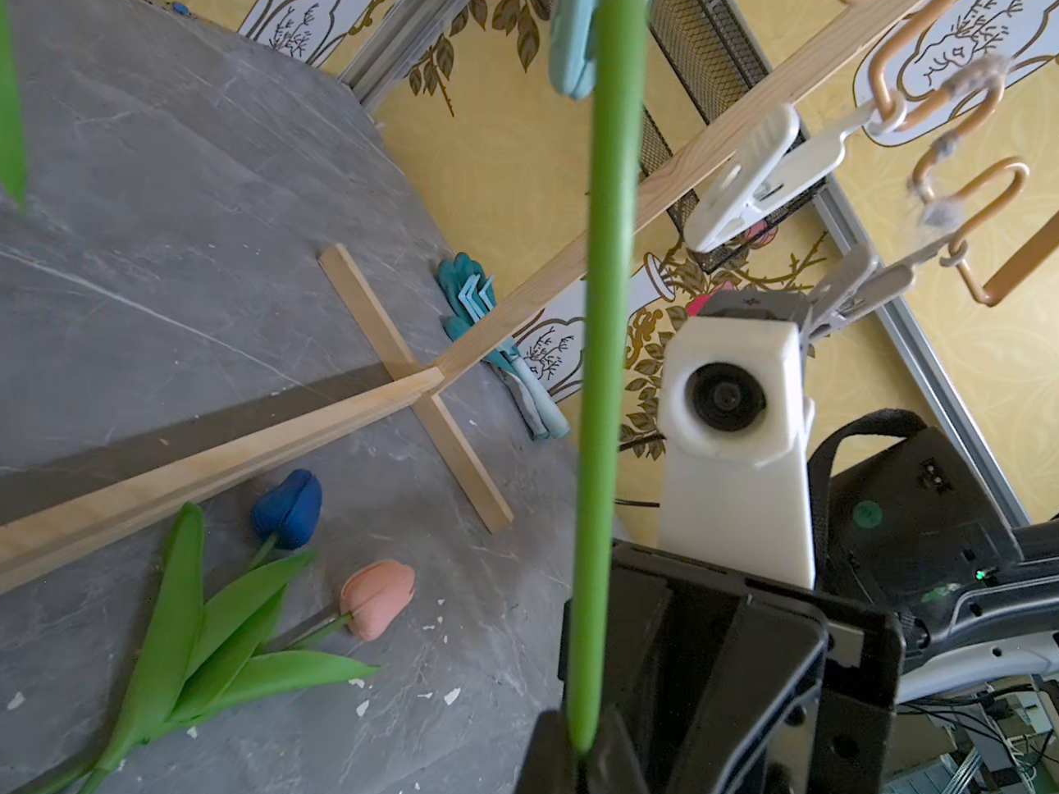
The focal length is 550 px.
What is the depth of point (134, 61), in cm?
41.2
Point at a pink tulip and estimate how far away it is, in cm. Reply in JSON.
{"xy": [376, 594], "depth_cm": 32.5}
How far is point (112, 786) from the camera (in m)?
0.216
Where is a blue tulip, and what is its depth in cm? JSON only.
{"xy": [288, 508], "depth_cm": 30.0}
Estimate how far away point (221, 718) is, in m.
0.257
